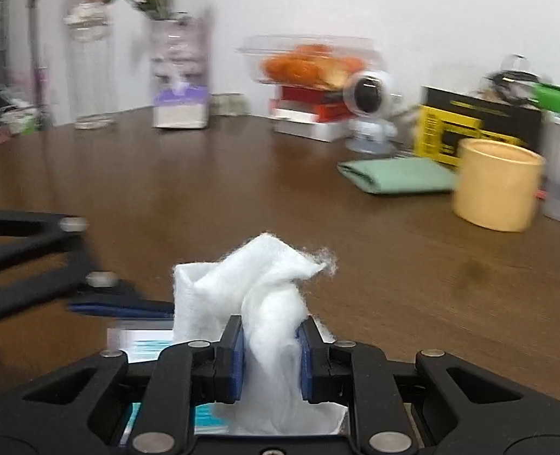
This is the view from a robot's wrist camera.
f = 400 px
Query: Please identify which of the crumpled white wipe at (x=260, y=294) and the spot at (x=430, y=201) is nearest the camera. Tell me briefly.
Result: Closer: the crumpled white wipe at (x=260, y=294)
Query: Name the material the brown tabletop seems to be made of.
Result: Wood, by its look.
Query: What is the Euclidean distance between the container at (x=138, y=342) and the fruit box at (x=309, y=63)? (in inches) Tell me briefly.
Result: About 22.5 inches, straight-line.
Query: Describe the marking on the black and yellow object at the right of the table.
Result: It has dark lettering on its yellow part.
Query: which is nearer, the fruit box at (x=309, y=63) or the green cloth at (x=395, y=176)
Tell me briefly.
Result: The green cloth, I think.
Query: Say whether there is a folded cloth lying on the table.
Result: Yes, there is.
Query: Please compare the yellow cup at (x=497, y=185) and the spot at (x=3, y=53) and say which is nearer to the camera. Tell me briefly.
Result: The yellow cup at (x=497, y=185) sits closer.
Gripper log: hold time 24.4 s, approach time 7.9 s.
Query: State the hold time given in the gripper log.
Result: The hold time is 24.4 s.
